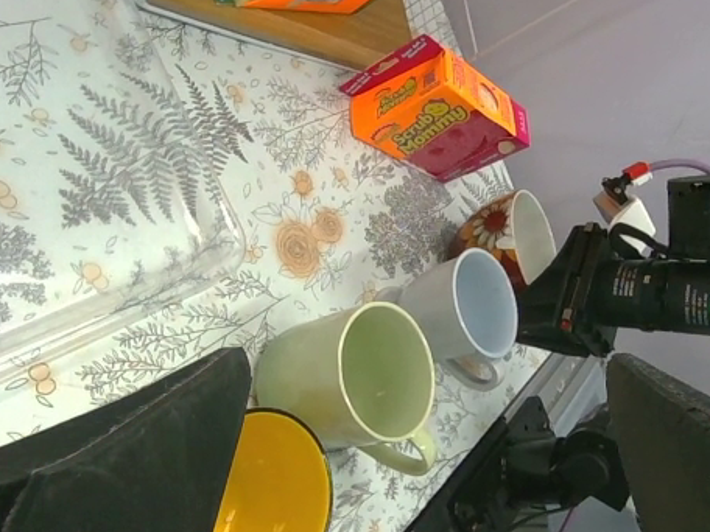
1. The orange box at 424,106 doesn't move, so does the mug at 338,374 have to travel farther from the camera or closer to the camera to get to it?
farther
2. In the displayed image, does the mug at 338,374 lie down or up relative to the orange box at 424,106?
down
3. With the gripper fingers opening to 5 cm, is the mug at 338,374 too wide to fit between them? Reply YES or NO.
YES
